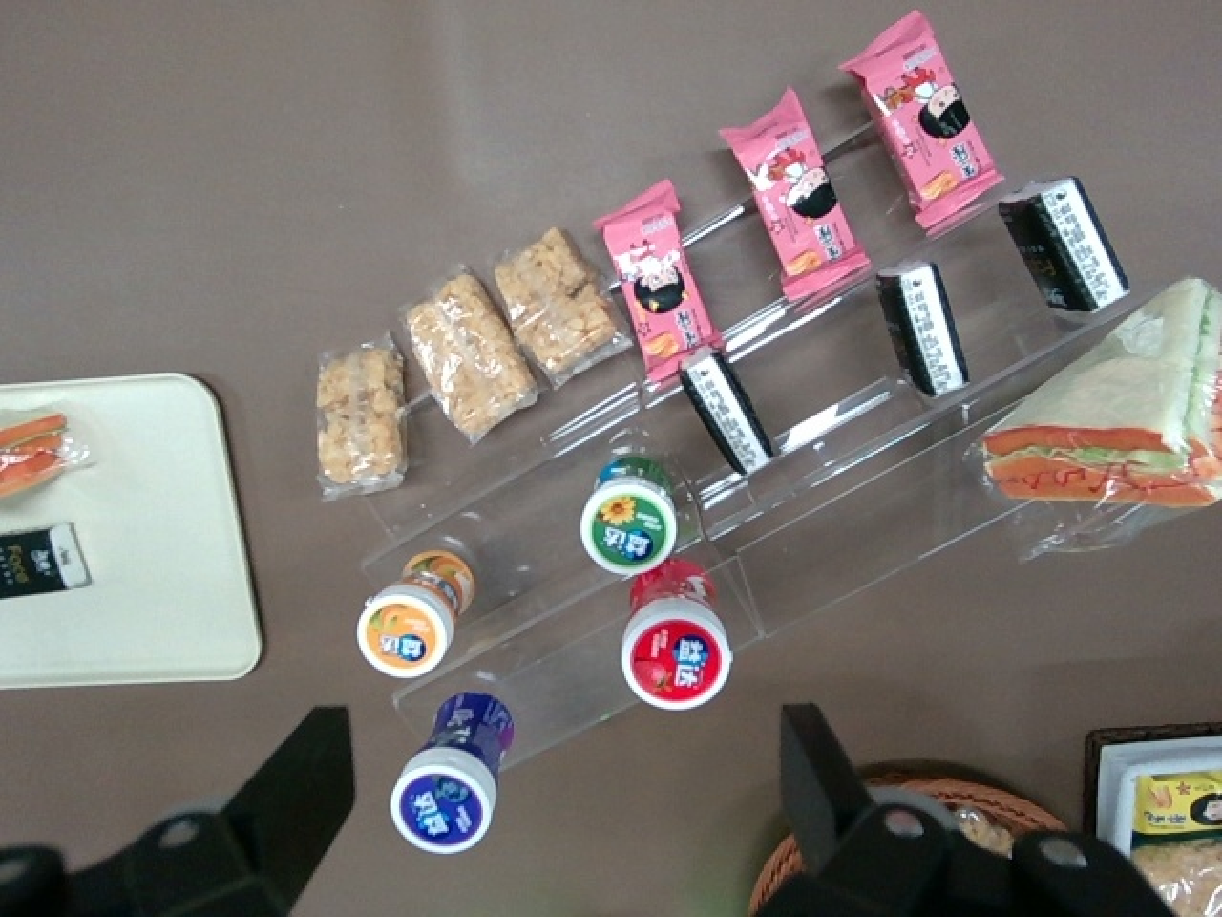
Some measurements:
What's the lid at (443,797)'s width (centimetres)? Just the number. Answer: 5.4
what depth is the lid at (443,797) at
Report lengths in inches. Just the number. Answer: 15.3
